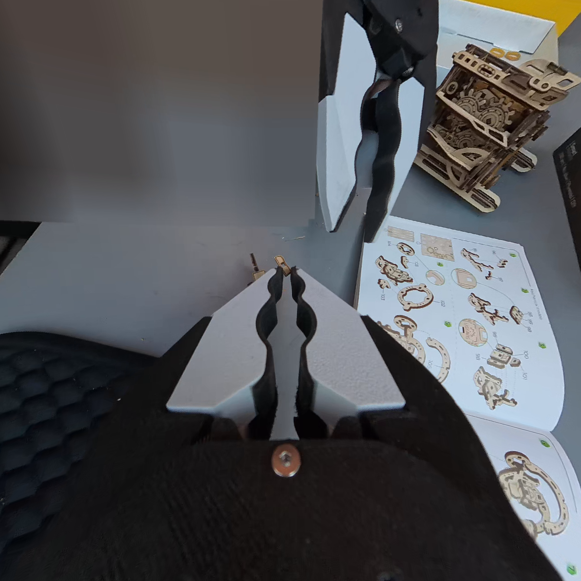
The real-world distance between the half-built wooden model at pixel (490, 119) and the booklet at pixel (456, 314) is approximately 0.17 metres.
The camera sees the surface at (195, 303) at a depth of 0.19 metres.
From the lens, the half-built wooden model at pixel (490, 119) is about 0.20 metres away.
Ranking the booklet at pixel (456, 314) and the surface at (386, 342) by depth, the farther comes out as the booklet at pixel (456, 314).
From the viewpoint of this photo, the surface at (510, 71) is 0.20 metres away.
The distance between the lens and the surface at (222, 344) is 0.08 metres.
